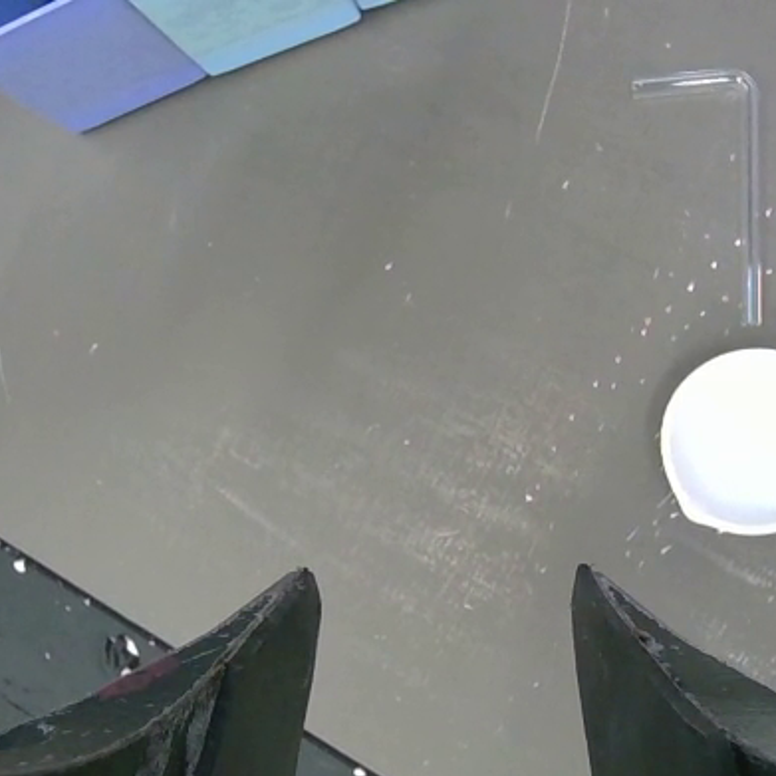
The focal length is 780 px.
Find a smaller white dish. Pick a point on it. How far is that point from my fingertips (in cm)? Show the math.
Where the fingertips would meet: pixel (444, 588), depth ≈ 14.9 cm
Smaller white dish: pixel (757, 437), depth ≈ 28.1 cm
Ahead = object depth − fingertip depth = 28.1 − 14.9 = 13.2 cm
Right of the fingertips ≈ 11.0 cm
Down from the fingertips ≈ -3.7 cm
Distance = √(ahead² + right² + down²) = √(13.2² + 11.0² + (-3.7)²) = 17.6 cm
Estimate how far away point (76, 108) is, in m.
0.329
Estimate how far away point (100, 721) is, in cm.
7.8
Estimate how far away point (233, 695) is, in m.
0.091
